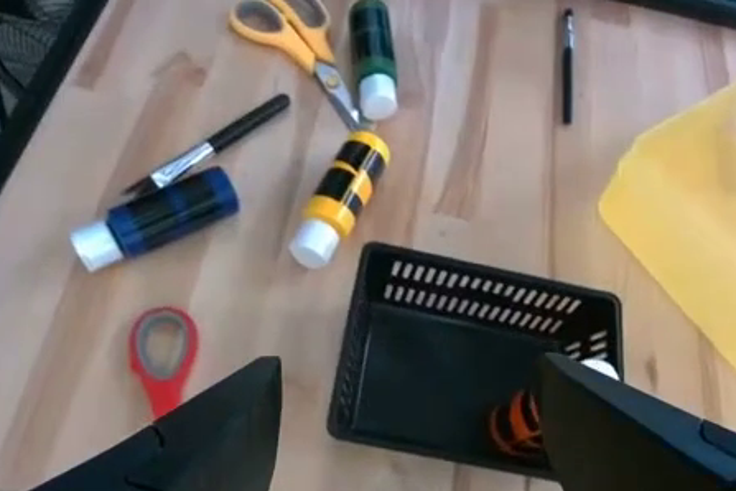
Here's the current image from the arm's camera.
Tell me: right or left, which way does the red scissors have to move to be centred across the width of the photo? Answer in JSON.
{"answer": "right"}
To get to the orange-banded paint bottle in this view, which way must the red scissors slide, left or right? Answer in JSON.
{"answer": "right"}
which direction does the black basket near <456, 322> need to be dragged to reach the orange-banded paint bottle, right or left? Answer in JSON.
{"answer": "left"}
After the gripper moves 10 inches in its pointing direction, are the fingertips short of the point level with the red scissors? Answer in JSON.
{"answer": false}
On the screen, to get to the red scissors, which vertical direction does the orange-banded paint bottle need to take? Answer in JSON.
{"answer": "down"}
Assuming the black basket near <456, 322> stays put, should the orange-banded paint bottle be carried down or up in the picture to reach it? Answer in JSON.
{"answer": "down"}
